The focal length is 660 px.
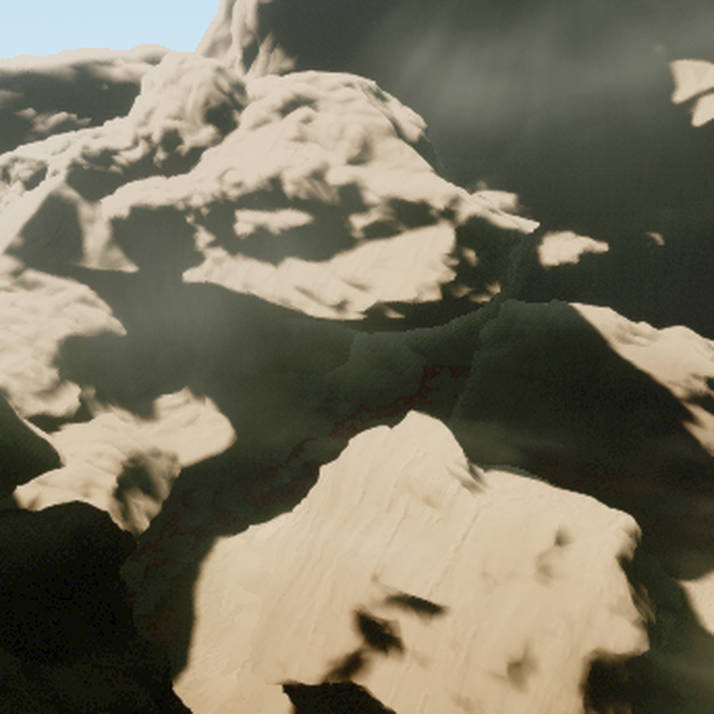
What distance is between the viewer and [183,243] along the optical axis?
49002 millimetres

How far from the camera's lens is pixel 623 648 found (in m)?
25.2

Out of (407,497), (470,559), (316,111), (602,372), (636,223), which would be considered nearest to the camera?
(470,559)

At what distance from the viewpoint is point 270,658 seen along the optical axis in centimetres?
2542

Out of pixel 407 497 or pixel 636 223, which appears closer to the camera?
pixel 407 497

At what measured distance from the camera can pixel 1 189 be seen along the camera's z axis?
60046 millimetres

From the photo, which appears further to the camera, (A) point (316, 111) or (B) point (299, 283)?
(A) point (316, 111)

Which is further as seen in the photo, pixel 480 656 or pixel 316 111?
pixel 316 111

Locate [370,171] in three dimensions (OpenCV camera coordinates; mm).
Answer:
(518, -11965, 46152)

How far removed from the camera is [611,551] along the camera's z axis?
2872 cm

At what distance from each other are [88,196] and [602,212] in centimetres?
5083

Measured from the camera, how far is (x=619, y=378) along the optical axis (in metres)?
45.5

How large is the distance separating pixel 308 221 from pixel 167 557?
75.7ft

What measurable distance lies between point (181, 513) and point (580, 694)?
24.5 meters

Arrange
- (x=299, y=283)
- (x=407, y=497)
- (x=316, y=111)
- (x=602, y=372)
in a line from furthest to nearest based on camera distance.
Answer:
(x=316, y=111) → (x=602, y=372) → (x=299, y=283) → (x=407, y=497)

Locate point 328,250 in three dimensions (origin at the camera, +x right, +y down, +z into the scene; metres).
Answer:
(-2.09, -6.69, 44.17)

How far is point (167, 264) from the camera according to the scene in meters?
48.6

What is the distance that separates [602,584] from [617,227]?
52.1 meters

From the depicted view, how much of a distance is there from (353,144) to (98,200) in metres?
20.4

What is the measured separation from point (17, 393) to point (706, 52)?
242 ft

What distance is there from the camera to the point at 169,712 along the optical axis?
1933cm

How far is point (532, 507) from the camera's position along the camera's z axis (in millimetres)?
31982

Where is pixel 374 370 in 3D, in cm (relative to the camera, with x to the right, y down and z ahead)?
(118, 139, 5796)
